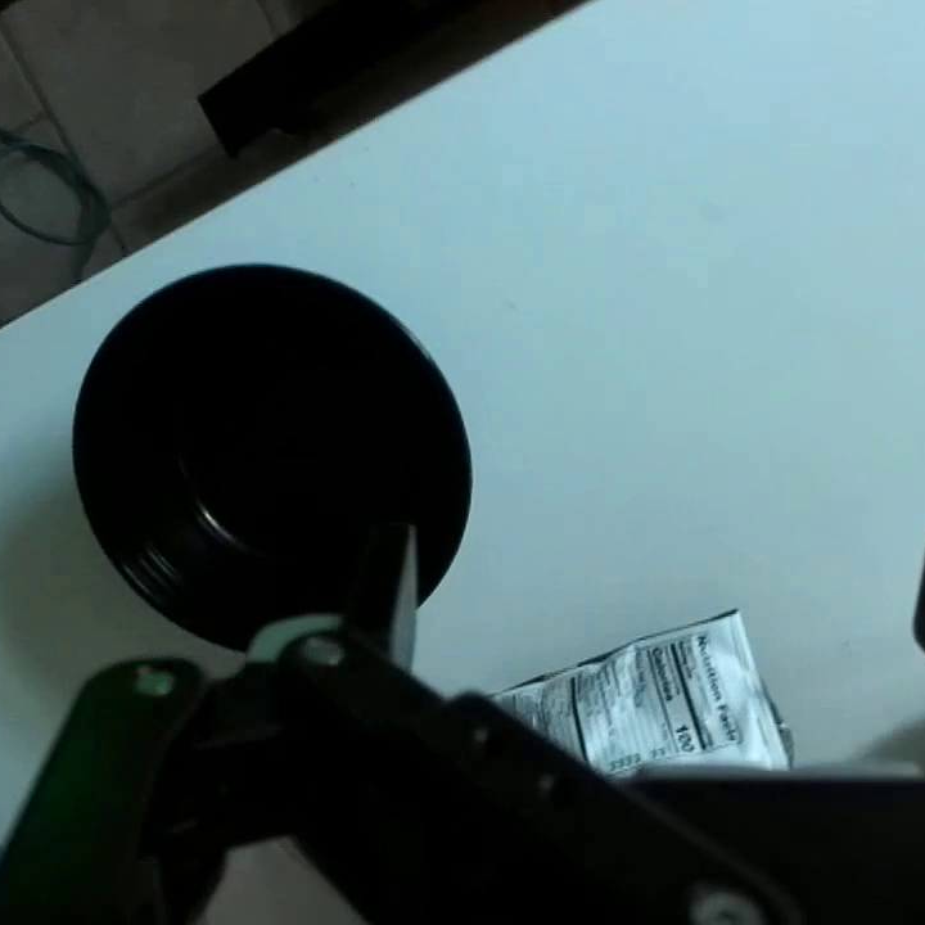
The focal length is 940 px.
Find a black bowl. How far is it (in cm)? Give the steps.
Pixel: (267, 432)
Opposite edges: (82, 498), (454, 398)
Span in pixels = √((454 - 82)² + (498 - 398)²) = 385 px
Physical span ≈ 17.8 cm
Depth = focal length · physical span / span in pixels = 940 · 17.8 / 385 = 43.5 cm
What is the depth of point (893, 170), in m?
0.402
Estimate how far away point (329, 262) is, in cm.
44.4
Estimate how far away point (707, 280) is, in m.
0.423
